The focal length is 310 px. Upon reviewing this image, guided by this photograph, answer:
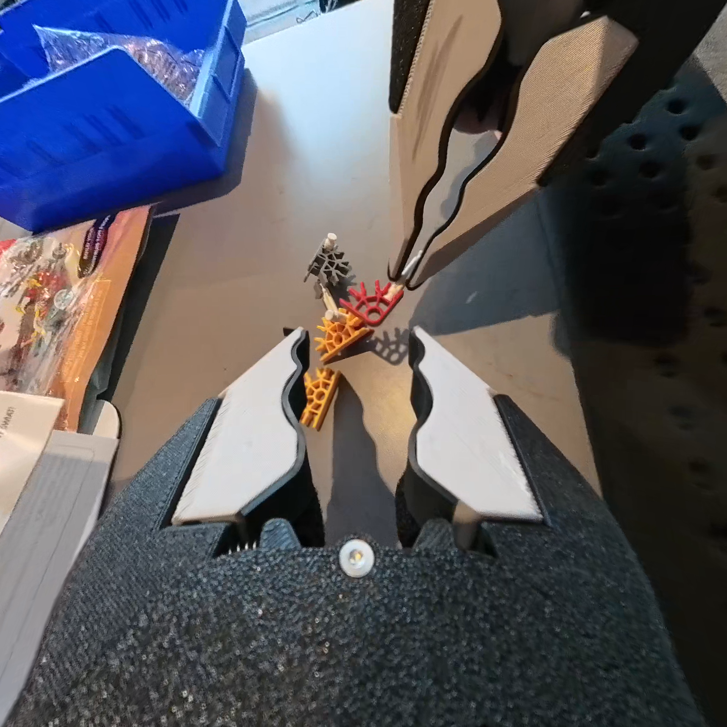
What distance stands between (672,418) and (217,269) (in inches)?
11.68

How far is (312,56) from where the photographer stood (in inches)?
12.93

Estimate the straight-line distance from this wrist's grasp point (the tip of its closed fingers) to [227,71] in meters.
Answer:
0.32

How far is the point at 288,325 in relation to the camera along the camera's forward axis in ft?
0.71

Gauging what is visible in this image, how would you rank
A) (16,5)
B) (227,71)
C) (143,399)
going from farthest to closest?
1. (16,5)
2. (227,71)
3. (143,399)

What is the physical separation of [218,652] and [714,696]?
0.513ft

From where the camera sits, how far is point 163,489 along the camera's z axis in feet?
0.22

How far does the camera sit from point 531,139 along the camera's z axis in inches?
4.20

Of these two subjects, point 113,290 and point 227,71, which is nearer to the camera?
point 113,290

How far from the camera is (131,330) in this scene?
0.26m

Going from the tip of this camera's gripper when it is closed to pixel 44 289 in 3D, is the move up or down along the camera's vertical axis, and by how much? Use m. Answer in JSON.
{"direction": "up", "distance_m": 0.056}

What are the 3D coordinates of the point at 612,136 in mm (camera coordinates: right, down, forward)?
(142, -130, 174)

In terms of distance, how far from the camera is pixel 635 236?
0.15 meters

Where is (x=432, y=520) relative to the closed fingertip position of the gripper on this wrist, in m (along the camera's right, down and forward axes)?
(0.013, 0.046, -0.092)

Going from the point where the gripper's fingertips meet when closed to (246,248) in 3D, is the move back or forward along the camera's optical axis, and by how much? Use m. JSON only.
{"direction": "forward", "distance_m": 0.102}

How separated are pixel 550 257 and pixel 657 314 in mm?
62

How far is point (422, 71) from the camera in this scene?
0.350 feet

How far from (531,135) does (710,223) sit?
114 millimetres

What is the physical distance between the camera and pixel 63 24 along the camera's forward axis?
0.33 meters

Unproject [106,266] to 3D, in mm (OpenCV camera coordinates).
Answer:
(-215, -81, 255)

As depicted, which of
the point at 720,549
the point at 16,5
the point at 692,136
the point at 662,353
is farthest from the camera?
the point at 16,5

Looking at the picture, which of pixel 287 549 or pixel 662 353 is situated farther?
pixel 662 353

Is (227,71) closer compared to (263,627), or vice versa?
(263,627)

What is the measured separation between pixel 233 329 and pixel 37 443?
145mm

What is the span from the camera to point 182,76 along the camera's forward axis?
30.6 cm

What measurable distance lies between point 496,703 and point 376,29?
18.68 inches

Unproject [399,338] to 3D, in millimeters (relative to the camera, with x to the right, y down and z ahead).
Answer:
(23, -15, 190)
